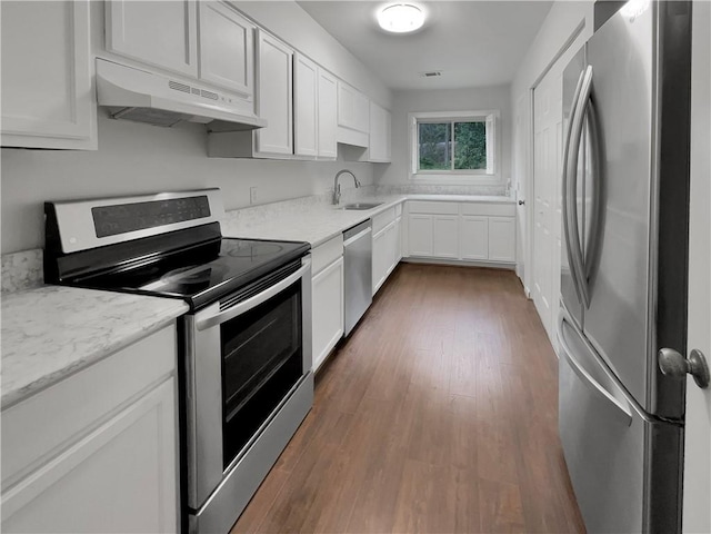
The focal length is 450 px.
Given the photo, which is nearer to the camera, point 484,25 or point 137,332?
point 137,332

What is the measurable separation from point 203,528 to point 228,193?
1.83 metres

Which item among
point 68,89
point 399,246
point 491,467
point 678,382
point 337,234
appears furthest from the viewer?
point 399,246

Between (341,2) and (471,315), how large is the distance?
8.59 feet

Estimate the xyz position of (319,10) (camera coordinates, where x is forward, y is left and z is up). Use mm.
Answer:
(3205, 256, 1814)

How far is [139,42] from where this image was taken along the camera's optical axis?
5.15 feet

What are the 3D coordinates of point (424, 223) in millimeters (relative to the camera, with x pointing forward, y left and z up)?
(5840, -896, 567)

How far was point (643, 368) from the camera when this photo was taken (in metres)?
1.03

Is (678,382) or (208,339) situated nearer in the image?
(678,382)

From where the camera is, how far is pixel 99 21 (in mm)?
1413

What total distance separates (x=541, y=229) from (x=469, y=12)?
1718mm

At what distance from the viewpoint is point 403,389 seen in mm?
2559

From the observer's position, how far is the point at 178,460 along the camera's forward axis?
1291 millimetres

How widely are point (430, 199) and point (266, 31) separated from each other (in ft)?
11.7

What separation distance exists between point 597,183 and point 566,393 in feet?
2.89

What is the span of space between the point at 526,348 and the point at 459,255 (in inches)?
107

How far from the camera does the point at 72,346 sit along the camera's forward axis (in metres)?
0.95

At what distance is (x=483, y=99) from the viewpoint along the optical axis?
6.07m

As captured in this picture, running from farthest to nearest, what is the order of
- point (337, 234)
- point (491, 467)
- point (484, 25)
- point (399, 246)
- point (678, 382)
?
1. point (399, 246)
2. point (484, 25)
3. point (337, 234)
4. point (491, 467)
5. point (678, 382)

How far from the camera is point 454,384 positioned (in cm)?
262

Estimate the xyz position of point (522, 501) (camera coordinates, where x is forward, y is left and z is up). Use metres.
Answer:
(1.67, -0.62, -0.87)

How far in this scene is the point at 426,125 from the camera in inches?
256

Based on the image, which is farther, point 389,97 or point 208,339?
point 389,97
